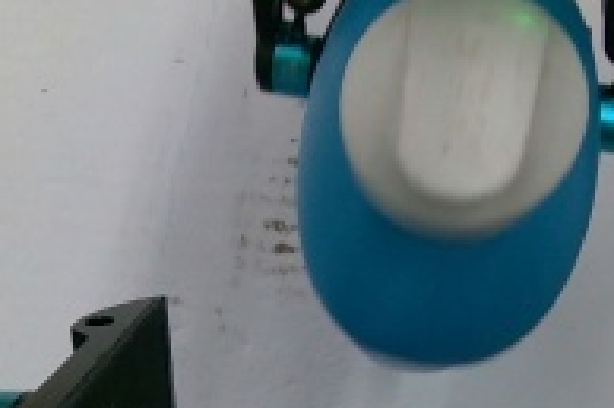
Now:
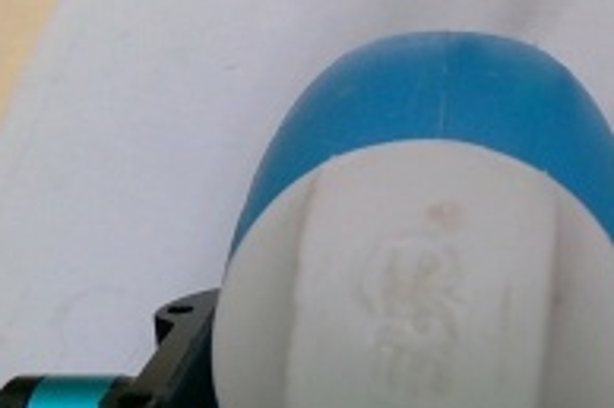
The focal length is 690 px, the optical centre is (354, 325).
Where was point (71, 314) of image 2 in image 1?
out of view
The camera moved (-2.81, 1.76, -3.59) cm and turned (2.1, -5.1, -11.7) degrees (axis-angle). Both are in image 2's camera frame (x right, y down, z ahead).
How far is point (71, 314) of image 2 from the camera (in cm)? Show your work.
In image 1: out of view, so can't triangulate
Depth ≈ 39.9 cm
